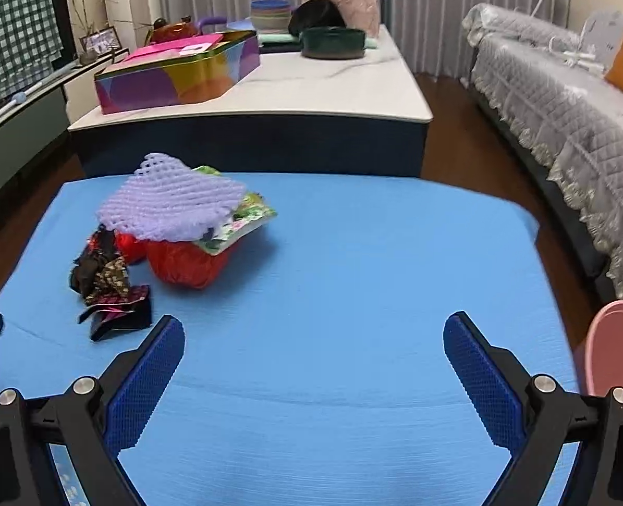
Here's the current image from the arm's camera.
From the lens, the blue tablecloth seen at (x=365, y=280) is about 12.1 inches away.
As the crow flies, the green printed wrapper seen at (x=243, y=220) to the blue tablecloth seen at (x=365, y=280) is 5.1 inches.
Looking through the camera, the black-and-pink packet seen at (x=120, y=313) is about 10.0 inches away.
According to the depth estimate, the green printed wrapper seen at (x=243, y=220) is 11.0 inches from the camera.
